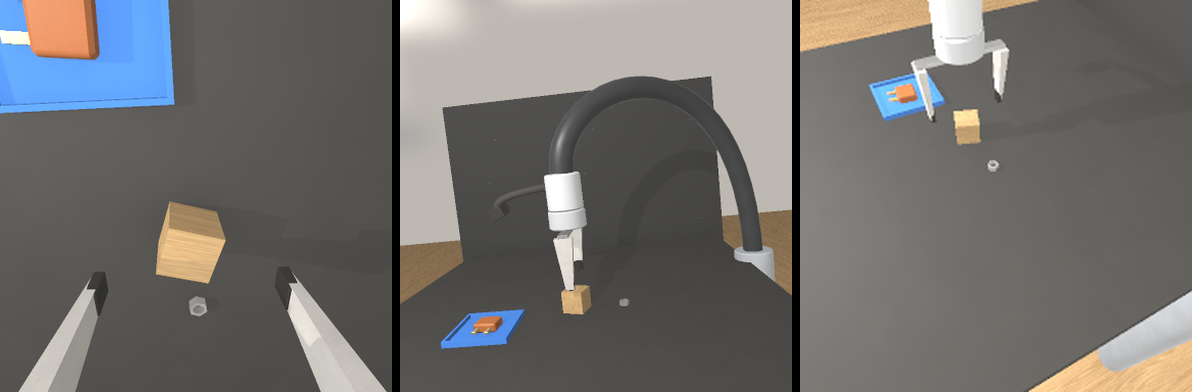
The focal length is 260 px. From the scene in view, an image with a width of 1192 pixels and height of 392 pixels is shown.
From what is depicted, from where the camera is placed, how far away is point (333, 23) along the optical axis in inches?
6.49

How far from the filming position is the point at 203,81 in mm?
173

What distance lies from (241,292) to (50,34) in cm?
25.5

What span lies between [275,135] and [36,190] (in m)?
0.19

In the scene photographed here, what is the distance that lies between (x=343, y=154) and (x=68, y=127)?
20.8cm

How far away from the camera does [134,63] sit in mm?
162

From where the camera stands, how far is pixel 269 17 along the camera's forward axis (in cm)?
16.0

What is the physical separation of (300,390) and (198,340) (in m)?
0.17

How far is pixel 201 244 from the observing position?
0.18 metres

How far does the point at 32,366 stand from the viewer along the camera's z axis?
283mm

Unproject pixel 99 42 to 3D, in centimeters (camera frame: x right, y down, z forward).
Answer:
(-6.0, -9.5, 15.5)

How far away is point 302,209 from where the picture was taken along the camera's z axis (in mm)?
223

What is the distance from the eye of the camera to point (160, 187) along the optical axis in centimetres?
20.3

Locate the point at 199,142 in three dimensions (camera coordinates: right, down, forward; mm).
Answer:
(3, -40, 190)

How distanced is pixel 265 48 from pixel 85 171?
154 millimetres

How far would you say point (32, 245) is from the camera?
217mm

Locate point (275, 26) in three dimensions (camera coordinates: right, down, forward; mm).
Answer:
(51, -108, 163)
